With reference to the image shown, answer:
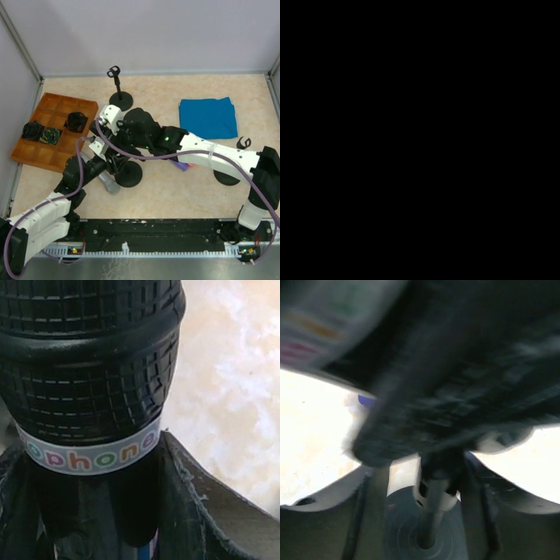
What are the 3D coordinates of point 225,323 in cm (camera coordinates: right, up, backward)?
(7.0, 8.0, -38.2)

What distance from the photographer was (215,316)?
38.2 cm

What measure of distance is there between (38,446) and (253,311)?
323 mm

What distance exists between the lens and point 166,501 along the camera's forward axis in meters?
0.119

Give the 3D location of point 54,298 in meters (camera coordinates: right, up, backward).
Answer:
(-0.014, 0.020, -0.076)

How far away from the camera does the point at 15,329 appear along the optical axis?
8.0 cm

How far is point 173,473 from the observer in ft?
0.367

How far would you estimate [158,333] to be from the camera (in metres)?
0.089

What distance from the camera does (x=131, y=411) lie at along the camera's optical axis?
0.095m

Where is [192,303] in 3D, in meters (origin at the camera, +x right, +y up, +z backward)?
(0.043, 0.097, -0.380)

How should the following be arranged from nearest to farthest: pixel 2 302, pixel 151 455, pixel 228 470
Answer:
pixel 2 302 < pixel 151 455 < pixel 228 470

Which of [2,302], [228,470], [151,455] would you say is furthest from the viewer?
[228,470]

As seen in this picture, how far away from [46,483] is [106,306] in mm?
49

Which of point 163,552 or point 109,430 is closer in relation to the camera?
point 109,430

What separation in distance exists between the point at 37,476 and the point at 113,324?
0.155 feet

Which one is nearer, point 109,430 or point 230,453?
point 109,430

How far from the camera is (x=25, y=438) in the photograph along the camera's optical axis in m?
0.104

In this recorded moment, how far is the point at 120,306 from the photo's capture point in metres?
0.080

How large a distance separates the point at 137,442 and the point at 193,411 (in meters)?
0.270

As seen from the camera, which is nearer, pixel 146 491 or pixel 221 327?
pixel 146 491

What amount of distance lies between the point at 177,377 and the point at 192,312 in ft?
0.184

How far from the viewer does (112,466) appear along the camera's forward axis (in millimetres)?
104

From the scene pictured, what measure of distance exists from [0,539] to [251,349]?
0.330 metres
